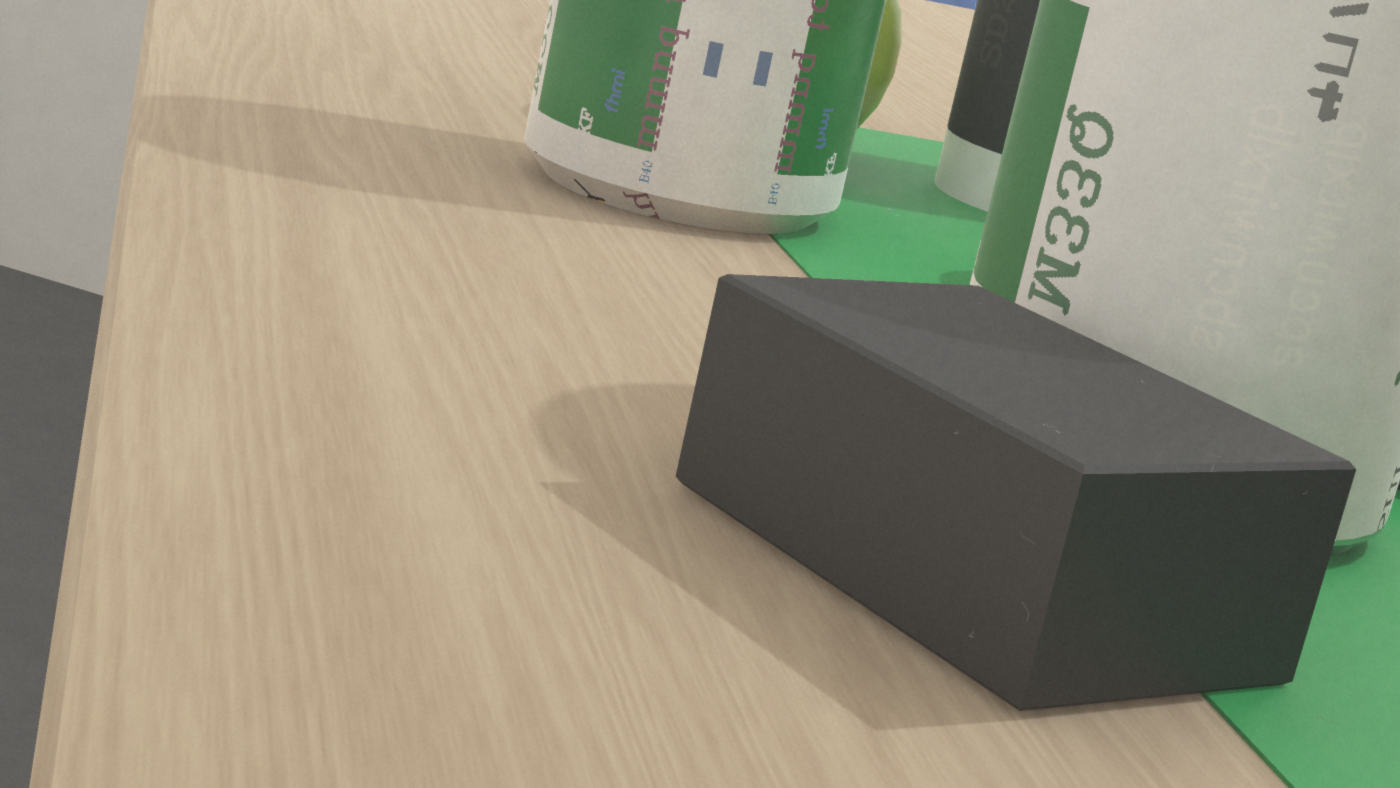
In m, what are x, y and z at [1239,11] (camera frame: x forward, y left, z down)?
(0.334, -0.076, -0.054)

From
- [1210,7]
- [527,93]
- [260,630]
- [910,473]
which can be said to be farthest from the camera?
[527,93]

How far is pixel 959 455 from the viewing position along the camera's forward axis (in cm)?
28.8

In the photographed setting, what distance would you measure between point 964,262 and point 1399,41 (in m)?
0.203

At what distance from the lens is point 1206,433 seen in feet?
0.978

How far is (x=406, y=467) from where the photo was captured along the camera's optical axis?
0.321 meters

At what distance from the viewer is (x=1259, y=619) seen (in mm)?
299

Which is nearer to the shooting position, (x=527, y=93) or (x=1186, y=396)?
(x=1186, y=396)

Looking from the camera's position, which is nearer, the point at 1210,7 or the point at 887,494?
the point at 887,494

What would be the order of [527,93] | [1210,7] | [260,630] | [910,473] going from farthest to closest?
[527,93], [1210,7], [910,473], [260,630]

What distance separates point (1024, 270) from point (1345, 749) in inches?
3.91

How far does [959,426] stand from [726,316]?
1.96 inches

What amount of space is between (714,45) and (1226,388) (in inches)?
6.99

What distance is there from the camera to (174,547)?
0.276m

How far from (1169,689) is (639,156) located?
0.234 meters

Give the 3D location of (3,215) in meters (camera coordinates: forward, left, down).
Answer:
(3.531, 1.041, -0.267)

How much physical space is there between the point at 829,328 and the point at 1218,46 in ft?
0.246

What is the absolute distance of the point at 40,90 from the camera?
346.9 cm

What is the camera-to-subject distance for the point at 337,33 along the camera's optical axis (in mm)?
660

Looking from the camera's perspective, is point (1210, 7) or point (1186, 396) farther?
point (1210, 7)

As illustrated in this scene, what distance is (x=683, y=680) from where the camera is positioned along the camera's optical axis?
0.270 m

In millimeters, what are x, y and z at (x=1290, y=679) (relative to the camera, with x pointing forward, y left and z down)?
(307, -77, 37)

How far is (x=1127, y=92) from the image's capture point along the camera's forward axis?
1.132ft
